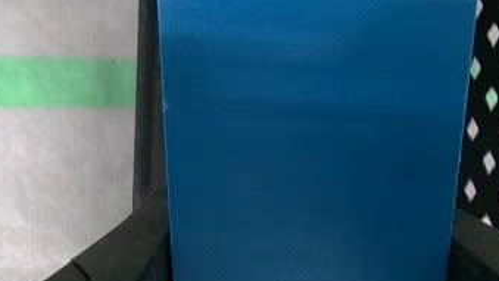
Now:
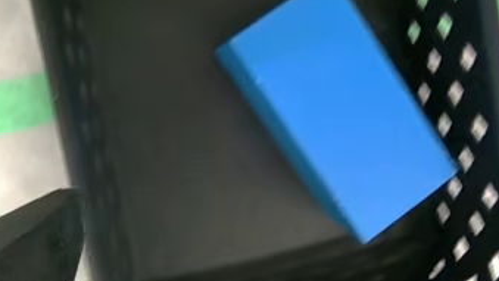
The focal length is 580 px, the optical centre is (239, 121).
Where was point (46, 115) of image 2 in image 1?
[102, 99]
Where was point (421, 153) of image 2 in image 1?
hidden
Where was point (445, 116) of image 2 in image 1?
[470, 183]
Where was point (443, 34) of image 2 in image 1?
[491, 106]
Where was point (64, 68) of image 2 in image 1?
[151, 56]
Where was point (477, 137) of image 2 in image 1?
out of view
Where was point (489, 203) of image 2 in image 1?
out of view
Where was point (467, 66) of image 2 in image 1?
out of view
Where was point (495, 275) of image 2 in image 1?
out of view
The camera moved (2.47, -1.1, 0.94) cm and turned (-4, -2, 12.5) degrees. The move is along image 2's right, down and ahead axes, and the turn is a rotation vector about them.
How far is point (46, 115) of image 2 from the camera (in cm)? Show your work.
Same point in image 1: (102, 99)
Lens distortion: small
Without the rotation = (102, 99) rotated by (4, 2, -12.5) degrees = (117, 87)
Shift in x = 117 - 46 = 71 px
Pixels from centre = 117 - 239 = -122 px
Depth = (focal length × move right - pixels from centre × move ahead) / shift = (580 × 2.47 - (-122) × 0.94) / 71 = (1432.6 - (-114.68)) / 71 = 1547.28 / 71 = 21.8 cm
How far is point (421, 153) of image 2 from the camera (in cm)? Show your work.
Same point in image 1: hidden, so can't triangulate
Depth by eye ≈ 19.3 cm
